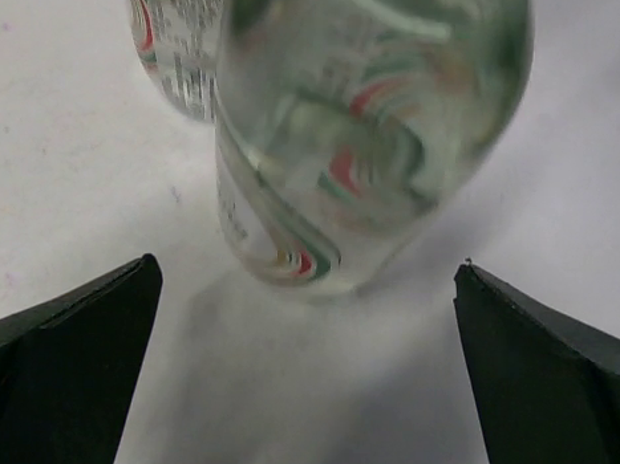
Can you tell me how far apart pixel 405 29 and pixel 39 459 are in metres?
0.10

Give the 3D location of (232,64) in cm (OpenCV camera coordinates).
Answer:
(-1.6, -3.4, 10.4)

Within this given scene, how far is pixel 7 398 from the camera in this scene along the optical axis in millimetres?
83

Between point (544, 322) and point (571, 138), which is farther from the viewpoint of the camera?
point (571, 138)

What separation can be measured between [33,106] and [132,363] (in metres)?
0.12

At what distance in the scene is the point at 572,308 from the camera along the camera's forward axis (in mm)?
210

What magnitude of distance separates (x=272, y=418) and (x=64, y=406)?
0.09 meters

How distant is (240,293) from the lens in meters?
0.19

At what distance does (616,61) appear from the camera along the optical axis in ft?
0.86

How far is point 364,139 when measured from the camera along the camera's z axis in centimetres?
9.8

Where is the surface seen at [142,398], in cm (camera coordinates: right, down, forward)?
(-5.5, 5.5, 17.4)

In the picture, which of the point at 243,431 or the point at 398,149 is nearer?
the point at 398,149

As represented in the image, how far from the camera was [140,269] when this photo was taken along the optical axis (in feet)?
0.46

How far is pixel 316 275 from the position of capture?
14.6cm

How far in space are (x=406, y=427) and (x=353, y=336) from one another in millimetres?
36

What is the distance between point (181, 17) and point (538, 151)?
0.17 metres

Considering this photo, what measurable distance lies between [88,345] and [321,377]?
0.313 ft

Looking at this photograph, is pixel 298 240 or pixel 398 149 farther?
pixel 298 240

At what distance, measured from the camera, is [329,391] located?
184mm

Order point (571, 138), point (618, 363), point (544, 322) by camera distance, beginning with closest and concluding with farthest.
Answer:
point (618, 363) < point (544, 322) < point (571, 138)

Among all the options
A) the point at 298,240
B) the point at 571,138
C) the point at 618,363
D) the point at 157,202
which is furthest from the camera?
the point at 571,138

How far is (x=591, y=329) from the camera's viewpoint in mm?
95

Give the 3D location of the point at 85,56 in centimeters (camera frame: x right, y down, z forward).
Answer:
(-9.3, -7.3, 21.4)
